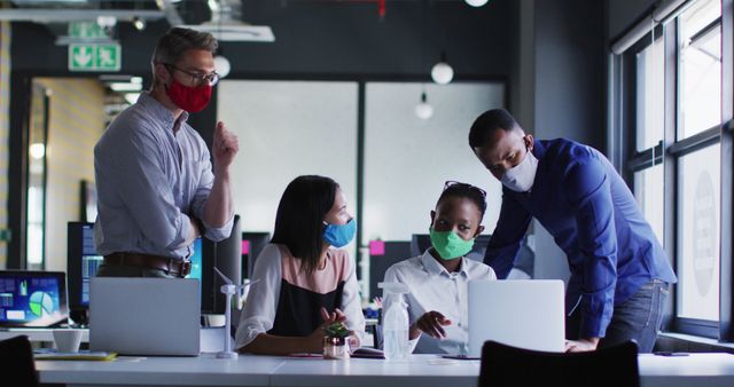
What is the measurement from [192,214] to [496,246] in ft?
3.56

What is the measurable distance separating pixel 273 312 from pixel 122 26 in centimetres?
664

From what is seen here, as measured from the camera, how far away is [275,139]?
926cm

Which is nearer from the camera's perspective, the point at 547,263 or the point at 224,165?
the point at 224,165

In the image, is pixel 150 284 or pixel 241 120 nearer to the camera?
pixel 150 284

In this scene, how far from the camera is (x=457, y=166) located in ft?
29.8

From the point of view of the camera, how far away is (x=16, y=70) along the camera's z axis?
9336 millimetres

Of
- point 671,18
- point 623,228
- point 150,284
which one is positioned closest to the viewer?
point 150,284

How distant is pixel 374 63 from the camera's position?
9078mm

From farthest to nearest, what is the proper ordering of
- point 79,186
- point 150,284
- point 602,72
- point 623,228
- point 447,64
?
point 79,186 → point 447,64 → point 602,72 → point 623,228 → point 150,284

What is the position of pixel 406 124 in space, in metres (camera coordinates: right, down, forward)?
(0.34, -0.60, 9.18)

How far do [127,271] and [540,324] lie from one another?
1.12 metres

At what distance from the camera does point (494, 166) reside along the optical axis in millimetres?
3172

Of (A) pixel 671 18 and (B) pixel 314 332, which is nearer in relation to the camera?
(B) pixel 314 332

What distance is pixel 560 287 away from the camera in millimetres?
2611

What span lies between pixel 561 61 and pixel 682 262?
197cm

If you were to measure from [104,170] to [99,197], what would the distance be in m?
0.08

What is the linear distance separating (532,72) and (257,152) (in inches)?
113

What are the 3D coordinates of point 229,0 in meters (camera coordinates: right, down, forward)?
(-1.12, -1.59, 8.66)

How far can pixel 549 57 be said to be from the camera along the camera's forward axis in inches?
275

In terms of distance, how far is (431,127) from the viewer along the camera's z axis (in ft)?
30.1

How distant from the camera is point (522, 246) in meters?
5.25

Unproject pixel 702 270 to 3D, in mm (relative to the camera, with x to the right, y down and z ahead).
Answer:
(1654, 382, 5207)
